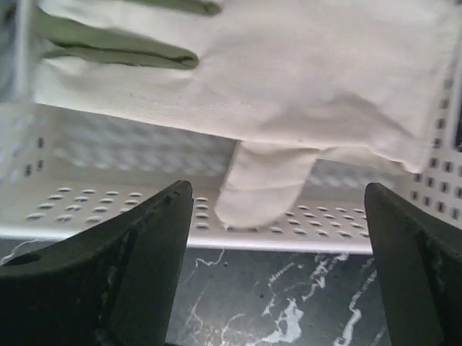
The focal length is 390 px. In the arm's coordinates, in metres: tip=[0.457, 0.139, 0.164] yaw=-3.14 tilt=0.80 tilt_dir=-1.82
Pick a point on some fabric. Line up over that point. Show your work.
Fabric: at (325, 55)
Where the gripper would land: (247, 161)
Gap right in the picture ≈ 0.054 m
Gap up in the picture ≈ 0.064 m
Picture right, in the arm's axes = (cos(yaw), sin(yaw)) = (cos(-3.14), sin(-3.14)) = (-1.000, -0.002)
Picture up, in the arm's axes = (-sin(yaw), cos(yaw)) = (0.002, -1.000)
Move = gap right * picture right + gap up * picture up = 0.054 * (-1.000, -0.002) + 0.064 * (0.002, -1.000) = (-0.054, -0.064) m
Goal = tip + move = (0.457, 0.139) + (-0.054, -0.064) = (0.403, 0.075) m
Length of the move = sqrt((-0.054)^2 + (-0.064)^2) = 0.084 m
Lined up to begin with (within 0.02 m)? 0.084 >= 0.02, so no
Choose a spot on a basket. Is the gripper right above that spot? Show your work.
Basket: at (58, 172)
Where the gripper would land: (247, 161)
Gap right in the picture ≈ -0.121 m
Gap up in the picture ≈ -0.014 m
Picture right, in the arm's axes = (cos(yaw), sin(yaw)) = (cos(-3.14), sin(-3.14)) = (-1.000, -0.002)
Picture up, in the arm's axes = (-sin(yaw), cos(yaw)) = (0.002, -1.000)
Move = gap right * picture right + gap up * picture up = -0.121 * (-1.000, -0.002) + (-0.014) * (0.002, -1.000) = (0.121, 0.014) m
Goal = tip + move = (0.457, 0.139) + (0.121, 0.014) = (0.578, 0.153) m
Length of the move = sqrt(0.121^2 + 0.014^2) = 0.122 m
Lined up (within 0.02 m)? 0.122 >= 0.02, so no
